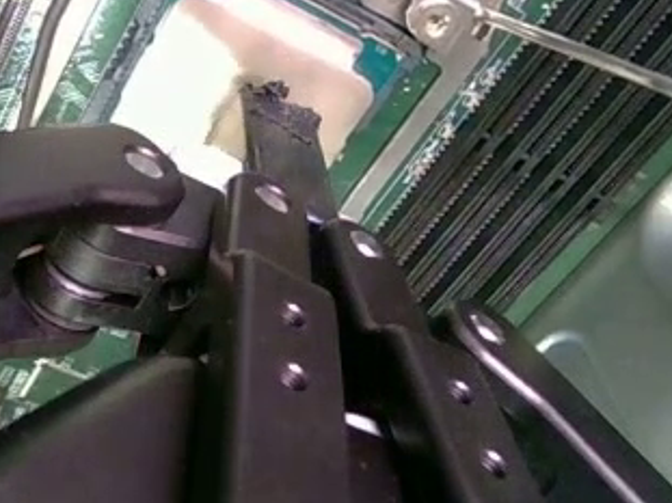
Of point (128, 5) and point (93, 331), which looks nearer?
point (93, 331)

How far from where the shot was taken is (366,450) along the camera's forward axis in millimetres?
97

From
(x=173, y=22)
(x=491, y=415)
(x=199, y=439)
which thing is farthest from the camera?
(x=173, y=22)

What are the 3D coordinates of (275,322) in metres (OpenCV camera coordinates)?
(-0.007, 0.008, 0.093)

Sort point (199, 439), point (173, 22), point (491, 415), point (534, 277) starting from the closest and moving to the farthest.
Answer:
point (199, 439), point (491, 415), point (173, 22), point (534, 277)

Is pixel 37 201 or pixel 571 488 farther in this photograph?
pixel 571 488

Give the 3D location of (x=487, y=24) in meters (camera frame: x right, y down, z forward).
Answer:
(0.028, -0.043, 0.164)

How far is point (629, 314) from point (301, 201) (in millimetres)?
92

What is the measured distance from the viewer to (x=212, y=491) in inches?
2.73

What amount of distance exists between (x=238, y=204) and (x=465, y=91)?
7.3cm

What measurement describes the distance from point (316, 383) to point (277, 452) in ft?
0.05

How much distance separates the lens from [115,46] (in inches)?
6.22

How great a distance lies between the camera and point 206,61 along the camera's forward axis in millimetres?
156

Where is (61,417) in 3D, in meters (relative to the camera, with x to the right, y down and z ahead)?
(-0.024, 0.015, 0.074)

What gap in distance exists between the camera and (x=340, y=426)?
3.31 inches

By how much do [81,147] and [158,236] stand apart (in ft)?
0.05

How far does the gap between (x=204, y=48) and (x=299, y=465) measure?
0.10 m

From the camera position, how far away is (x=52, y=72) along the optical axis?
0.16 m

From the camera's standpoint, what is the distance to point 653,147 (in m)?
0.18

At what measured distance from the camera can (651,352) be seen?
0.19 m

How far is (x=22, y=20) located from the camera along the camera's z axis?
152mm

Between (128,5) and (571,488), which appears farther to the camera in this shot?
(128,5)

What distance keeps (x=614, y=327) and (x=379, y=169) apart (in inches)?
2.44
